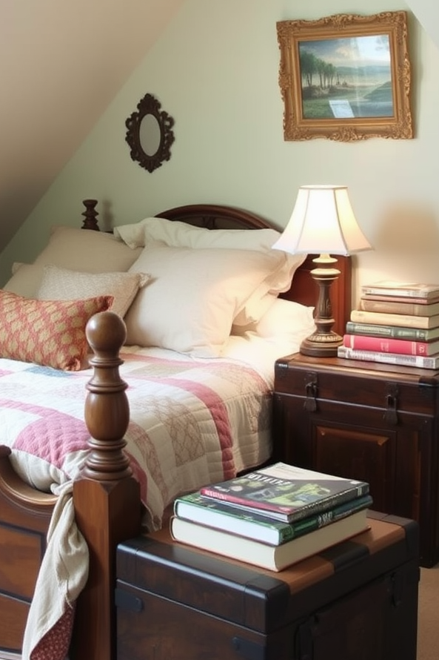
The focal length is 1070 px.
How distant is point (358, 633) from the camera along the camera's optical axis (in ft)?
8.10

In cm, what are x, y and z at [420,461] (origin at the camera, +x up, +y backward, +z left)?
(-42, -352, -65)

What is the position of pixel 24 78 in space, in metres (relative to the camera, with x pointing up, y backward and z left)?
(1.00, -4.17, 0.77)

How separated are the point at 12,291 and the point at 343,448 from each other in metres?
1.48

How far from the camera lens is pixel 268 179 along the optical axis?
4.32 m

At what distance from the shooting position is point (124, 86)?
15.3 feet

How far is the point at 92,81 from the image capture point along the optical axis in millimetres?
4488

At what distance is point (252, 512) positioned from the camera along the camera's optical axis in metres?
2.38

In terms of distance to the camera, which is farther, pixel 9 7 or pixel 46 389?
pixel 9 7

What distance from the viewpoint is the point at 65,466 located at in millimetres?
2526

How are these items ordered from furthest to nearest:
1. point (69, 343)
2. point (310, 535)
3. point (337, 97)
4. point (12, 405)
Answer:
point (337, 97) → point (69, 343) → point (12, 405) → point (310, 535)

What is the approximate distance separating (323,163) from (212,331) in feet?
2.90

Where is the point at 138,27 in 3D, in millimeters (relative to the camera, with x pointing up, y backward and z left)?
(1264, -4399, 337)

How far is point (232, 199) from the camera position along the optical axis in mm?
4432

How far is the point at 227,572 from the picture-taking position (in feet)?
7.54

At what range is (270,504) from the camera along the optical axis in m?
2.38

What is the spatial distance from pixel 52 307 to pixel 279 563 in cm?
150

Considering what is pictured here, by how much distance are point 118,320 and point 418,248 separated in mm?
1863

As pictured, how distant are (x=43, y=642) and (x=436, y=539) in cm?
158

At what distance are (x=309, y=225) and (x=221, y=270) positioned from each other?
363 millimetres

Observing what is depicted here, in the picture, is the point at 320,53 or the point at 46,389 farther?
the point at 320,53

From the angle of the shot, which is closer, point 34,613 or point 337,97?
point 34,613

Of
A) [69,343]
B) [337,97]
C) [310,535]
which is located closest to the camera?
[310,535]
